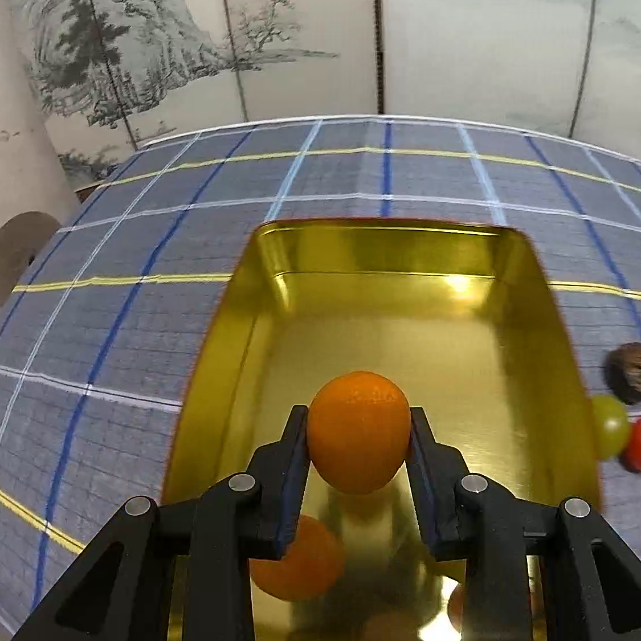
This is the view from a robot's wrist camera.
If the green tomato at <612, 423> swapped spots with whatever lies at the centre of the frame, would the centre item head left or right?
right
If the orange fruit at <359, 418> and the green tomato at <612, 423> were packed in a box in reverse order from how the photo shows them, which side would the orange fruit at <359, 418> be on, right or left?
right
